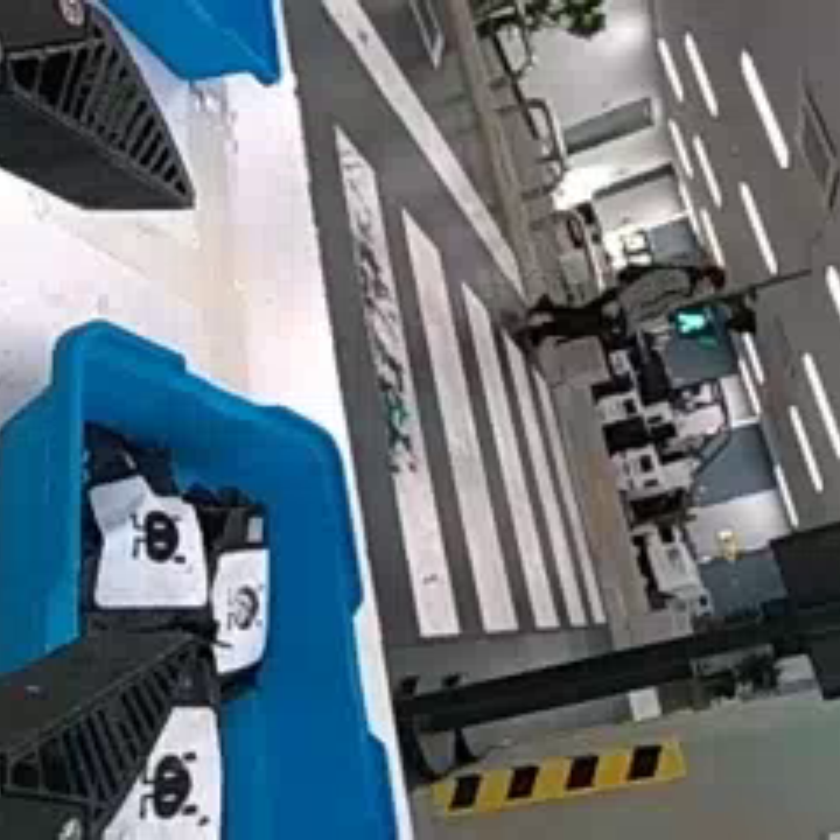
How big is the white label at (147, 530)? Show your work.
Actual span ≈ 6.0 cm
Endpoints: (144, 480), (153, 606)
Span in pixels = √((153 - 144)² + (606 - 480)²) = 126 px
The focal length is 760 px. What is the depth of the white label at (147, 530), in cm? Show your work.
Depth = focal length × actual span / span in pixels = 760 × 6.0 / 126 = 36.2 cm
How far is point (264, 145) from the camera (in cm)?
73.7
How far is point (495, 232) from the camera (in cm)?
677.2
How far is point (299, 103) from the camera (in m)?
3.070
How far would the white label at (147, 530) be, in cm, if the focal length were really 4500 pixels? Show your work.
Depth = focal length × actual span / span in pixels = 4500 × 6.0 / 126 = 214.3 cm
